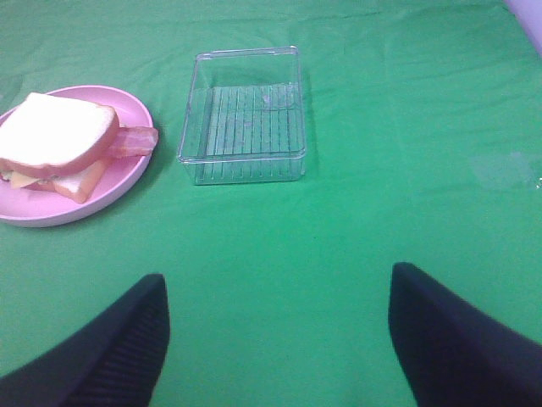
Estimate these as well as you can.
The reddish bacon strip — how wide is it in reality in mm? Approximately 48 millimetres.
